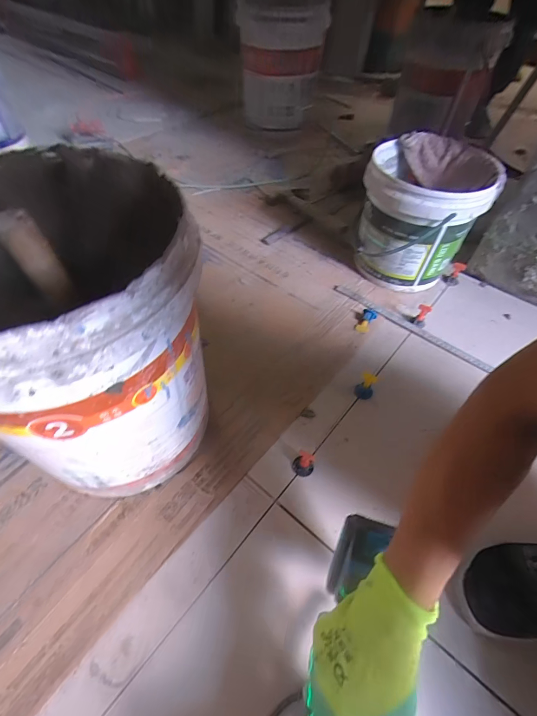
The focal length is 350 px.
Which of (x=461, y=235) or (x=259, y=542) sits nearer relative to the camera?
(x=259, y=542)

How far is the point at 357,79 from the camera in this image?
4.797 ft

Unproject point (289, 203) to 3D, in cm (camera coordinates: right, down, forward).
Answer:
(5.9, -44.1, 99.3)

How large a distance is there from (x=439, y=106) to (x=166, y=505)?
49.40 inches

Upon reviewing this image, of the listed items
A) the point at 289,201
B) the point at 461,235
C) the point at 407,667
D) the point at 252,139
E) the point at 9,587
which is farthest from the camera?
the point at 252,139

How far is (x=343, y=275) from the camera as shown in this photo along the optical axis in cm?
82.5

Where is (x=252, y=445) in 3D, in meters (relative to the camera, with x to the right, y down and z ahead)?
(-0.026, 0.146, 0.578)

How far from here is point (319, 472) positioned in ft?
1.768

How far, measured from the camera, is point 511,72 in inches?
43.69

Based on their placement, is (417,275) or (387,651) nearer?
(387,651)

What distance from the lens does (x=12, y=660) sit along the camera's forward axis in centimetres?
39.5

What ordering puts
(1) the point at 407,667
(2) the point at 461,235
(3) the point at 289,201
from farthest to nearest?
(3) the point at 289,201 > (2) the point at 461,235 > (1) the point at 407,667

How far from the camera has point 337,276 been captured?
818mm

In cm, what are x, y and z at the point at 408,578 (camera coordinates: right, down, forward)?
(11.9, 18.8, 29.7)

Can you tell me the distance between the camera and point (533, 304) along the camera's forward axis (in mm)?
759

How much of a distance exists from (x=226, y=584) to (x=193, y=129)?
1.231 metres

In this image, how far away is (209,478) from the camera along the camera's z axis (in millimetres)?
533

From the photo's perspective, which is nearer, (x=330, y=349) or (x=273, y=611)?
(x=273, y=611)

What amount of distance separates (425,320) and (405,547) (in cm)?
53.0

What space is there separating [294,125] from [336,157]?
20.5 centimetres

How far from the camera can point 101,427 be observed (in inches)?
13.85

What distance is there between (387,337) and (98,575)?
62.4cm

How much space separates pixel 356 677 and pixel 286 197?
101.9 centimetres
